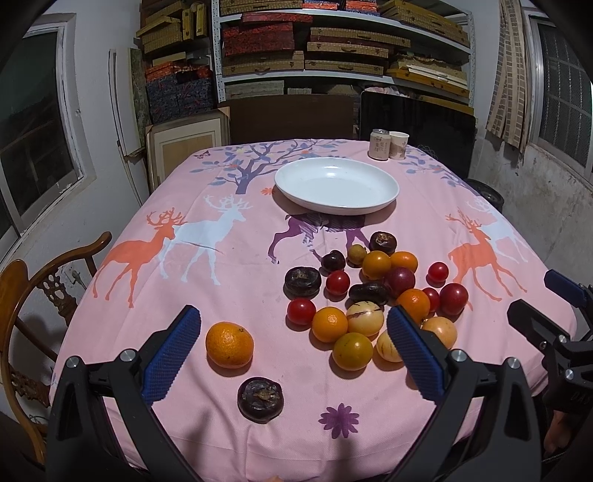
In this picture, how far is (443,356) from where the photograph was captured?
0.062m

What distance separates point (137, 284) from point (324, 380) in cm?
27.7

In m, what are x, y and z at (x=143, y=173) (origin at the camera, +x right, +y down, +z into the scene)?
(-1.132, -0.536, 1.403)

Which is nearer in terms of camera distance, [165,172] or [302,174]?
[302,174]

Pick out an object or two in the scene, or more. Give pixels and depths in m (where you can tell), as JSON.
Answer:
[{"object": "can", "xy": [379, 144], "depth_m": 0.604}, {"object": "dark fruit", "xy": [261, 399], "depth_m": 0.155}, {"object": "empty white plate", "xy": [337, 185], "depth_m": 0.483}, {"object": "pink deer-print tablecloth", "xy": [206, 266], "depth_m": 0.306}, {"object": "wooden chair", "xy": [13, 285]}, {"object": "paper cup", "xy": [397, 144], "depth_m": 0.609}]

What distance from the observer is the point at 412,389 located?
0.535ft

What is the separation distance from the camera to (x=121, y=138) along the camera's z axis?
108.1 cm

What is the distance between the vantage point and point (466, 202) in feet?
1.442

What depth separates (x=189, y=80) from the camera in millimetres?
1254

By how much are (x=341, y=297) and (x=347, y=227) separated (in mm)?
146

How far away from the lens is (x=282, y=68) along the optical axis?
1132mm

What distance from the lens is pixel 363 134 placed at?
4.325ft

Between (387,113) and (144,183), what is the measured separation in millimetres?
1801

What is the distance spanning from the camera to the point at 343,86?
1274 millimetres

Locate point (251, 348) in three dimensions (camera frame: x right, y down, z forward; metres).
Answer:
(-0.039, 0.096, 0.192)

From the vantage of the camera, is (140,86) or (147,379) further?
(140,86)

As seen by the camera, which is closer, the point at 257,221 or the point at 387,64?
the point at 257,221

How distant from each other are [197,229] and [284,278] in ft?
0.637
